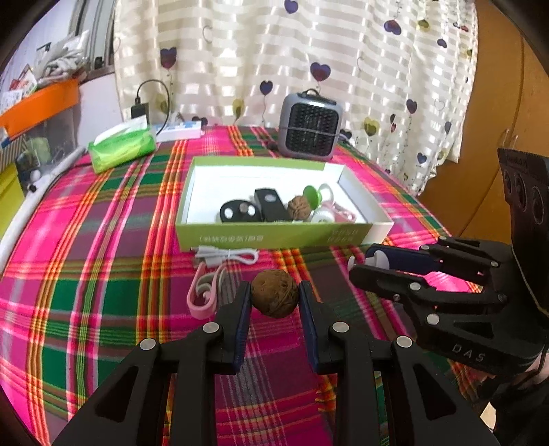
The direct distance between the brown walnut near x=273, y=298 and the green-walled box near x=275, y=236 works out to 4.0 inches.
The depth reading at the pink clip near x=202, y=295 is 6.1 inches.
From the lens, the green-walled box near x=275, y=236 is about 7.9 inches away.
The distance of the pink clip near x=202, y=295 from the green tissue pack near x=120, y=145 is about 13.3 inches.
